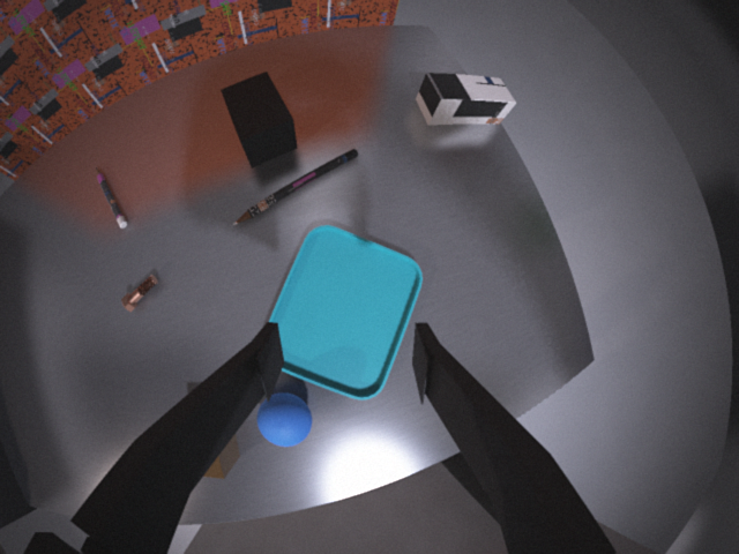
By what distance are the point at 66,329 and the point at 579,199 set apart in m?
1.781

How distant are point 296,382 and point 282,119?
0.223m

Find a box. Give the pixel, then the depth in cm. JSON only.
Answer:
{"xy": [463, 99], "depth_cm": 24.5}

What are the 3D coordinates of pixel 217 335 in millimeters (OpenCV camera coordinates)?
(-130, 50, 218)

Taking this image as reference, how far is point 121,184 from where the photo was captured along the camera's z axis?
225mm

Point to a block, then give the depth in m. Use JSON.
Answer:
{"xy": [260, 119], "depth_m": 0.210}

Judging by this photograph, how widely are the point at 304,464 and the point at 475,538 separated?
1.521 feet

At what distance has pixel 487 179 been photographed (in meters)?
0.281

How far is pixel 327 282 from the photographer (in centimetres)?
23.6

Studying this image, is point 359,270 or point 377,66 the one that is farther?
point 377,66

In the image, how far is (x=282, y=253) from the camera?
9.37 inches

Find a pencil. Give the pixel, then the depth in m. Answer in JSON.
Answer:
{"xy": [111, 200], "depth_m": 0.213}

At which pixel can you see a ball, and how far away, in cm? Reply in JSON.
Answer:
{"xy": [284, 419], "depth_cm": 17.6}

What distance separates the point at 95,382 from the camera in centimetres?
18.6

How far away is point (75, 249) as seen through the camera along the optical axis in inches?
8.03

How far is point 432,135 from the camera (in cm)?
28.2

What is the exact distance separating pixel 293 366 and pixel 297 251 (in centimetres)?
9.7

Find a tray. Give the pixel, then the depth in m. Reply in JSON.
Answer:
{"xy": [345, 312], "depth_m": 0.234}

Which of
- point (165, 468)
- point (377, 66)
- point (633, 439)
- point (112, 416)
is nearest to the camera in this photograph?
point (165, 468)

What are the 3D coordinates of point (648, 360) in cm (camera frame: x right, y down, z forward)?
(167.1, 50.2, 108.4)

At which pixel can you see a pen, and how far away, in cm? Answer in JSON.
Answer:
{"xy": [297, 185], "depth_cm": 24.2}

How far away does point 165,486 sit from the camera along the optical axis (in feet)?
0.169

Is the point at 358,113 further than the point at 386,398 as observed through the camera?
Yes
